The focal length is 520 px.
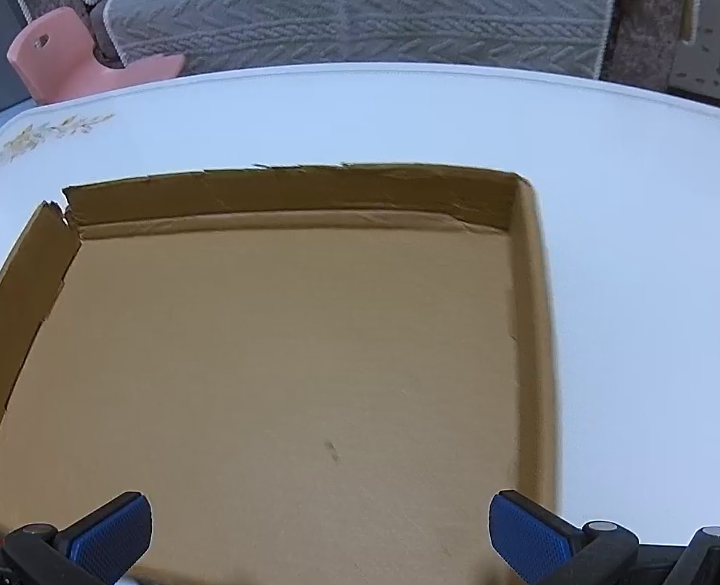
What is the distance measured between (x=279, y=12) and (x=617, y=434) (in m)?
0.985

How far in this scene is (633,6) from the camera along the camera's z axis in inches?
37.36

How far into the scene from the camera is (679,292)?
25.4 cm

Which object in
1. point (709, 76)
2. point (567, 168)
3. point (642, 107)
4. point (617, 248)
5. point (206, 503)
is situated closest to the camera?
point (206, 503)

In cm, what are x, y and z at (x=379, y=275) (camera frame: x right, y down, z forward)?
(1.0, -0.9, 27.7)

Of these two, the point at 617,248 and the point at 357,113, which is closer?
the point at 617,248

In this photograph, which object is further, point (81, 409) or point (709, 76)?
point (709, 76)

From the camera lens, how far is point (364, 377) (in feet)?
0.795

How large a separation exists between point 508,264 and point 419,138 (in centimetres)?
12.9

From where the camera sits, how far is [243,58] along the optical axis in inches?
39.48

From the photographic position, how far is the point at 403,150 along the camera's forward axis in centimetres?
34.8

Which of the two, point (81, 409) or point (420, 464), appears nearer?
point (420, 464)

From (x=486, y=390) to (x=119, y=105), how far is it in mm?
447

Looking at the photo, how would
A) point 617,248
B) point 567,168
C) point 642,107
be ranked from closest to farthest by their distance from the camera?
point 617,248, point 567,168, point 642,107

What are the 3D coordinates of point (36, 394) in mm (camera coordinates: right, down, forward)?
(-191, 54, 262)

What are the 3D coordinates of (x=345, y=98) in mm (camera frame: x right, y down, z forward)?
(-9, -155, 398)

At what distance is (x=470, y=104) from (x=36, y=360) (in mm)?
350

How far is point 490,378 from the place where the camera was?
0.764 feet

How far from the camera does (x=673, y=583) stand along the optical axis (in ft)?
0.199

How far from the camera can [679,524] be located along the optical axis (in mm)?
181

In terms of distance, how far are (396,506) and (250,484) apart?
0.065 metres

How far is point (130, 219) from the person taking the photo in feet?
1.080

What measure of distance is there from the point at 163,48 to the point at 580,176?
3.146 feet
